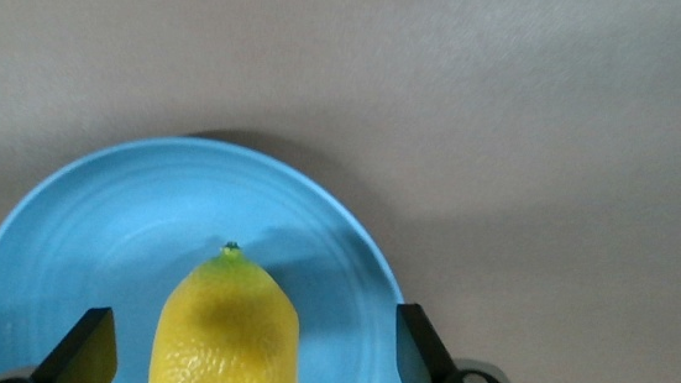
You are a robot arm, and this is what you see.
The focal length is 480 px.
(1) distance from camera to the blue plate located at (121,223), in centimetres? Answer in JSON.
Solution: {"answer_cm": 22.1}
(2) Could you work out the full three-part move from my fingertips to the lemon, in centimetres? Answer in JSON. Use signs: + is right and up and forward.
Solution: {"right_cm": -1.2, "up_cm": -1.9, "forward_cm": 0.4}
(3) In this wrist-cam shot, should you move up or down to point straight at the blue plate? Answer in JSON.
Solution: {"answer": "up"}
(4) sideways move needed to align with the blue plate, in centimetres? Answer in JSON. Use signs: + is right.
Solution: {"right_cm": -6.6}
